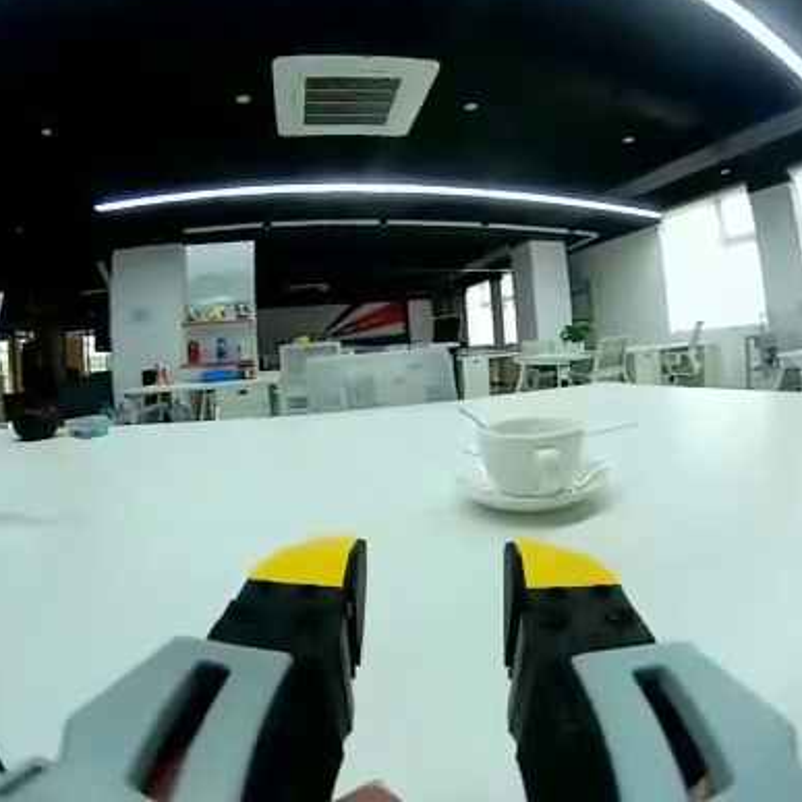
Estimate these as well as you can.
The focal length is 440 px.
I'd like to know the width of the white cup. I need it in m. Round it.
Answer:
0.09 m
How far into the scene is the white cup, counting from the camera, in m? Round it.
Answer:
0.35 m
